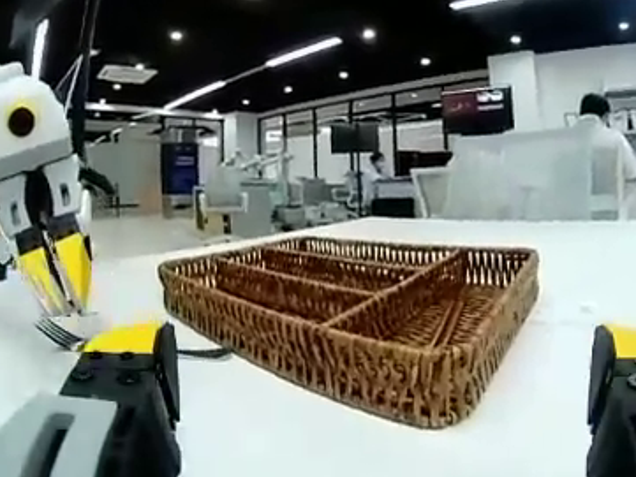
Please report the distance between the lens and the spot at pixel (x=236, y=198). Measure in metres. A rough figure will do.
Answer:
4.6
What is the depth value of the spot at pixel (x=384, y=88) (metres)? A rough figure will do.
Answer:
5.2
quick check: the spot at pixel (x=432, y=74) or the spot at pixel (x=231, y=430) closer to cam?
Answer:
spot at pixel (x=231, y=430)
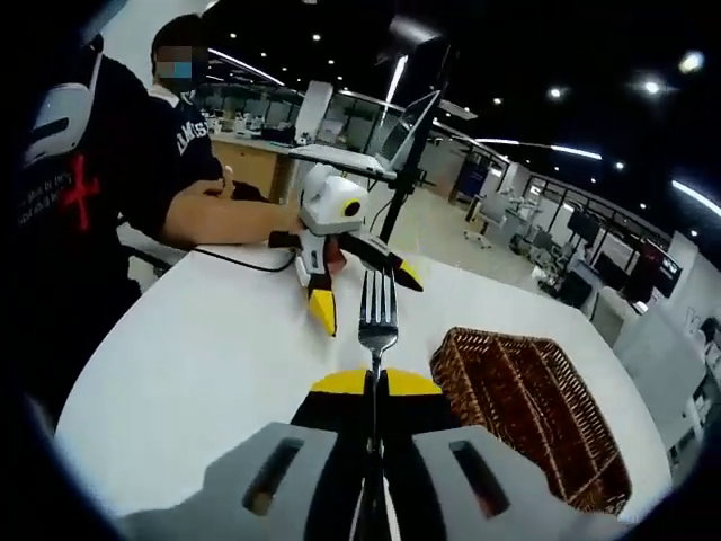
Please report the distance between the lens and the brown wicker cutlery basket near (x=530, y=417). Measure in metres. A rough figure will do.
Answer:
0.2
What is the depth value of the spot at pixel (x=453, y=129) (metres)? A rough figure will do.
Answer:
4.9
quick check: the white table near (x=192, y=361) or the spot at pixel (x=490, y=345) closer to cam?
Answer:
white table near (x=192, y=361)
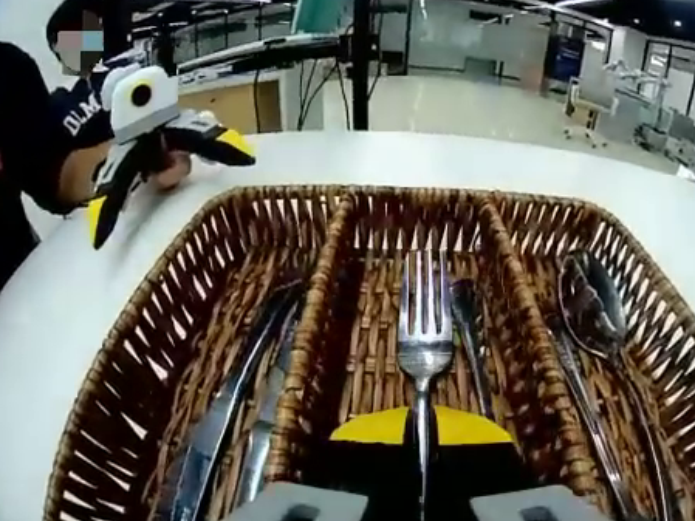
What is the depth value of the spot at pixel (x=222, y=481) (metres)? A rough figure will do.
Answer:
0.1
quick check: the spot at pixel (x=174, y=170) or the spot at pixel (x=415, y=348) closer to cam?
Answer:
spot at pixel (x=415, y=348)
